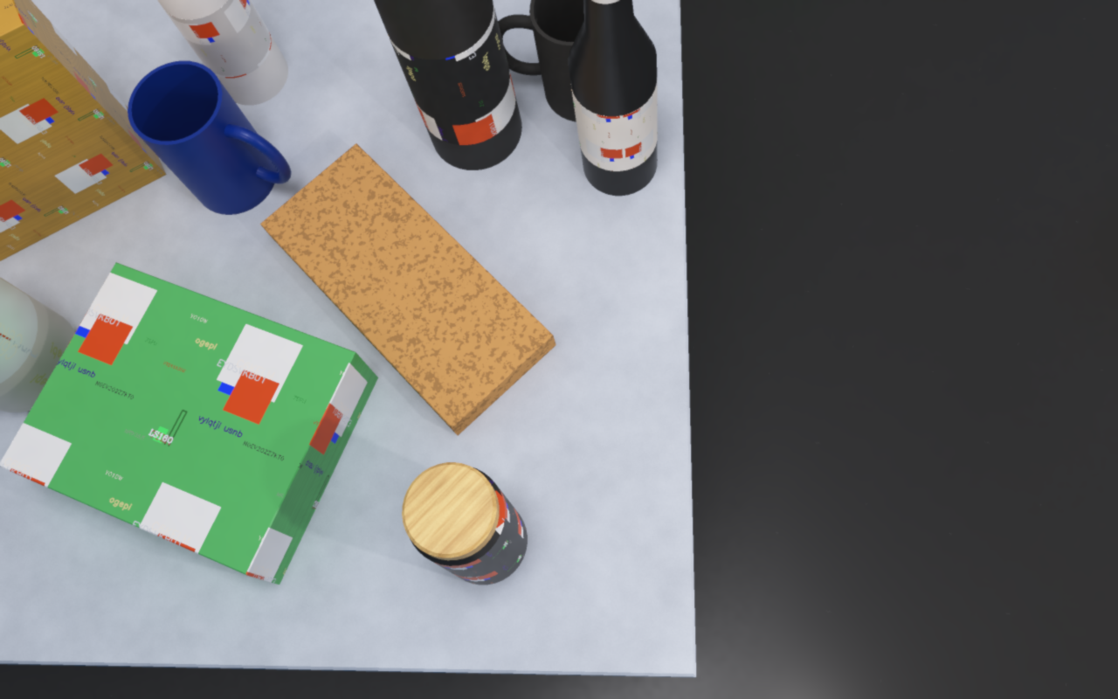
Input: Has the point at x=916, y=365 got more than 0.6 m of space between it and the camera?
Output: yes
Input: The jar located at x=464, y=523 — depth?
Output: Maybe 0.578 m.
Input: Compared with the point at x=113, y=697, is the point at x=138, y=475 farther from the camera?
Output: no
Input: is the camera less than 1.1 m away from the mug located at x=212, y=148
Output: yes
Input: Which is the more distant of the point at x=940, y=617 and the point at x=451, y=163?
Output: The more distant is the point at x=940, y=617.
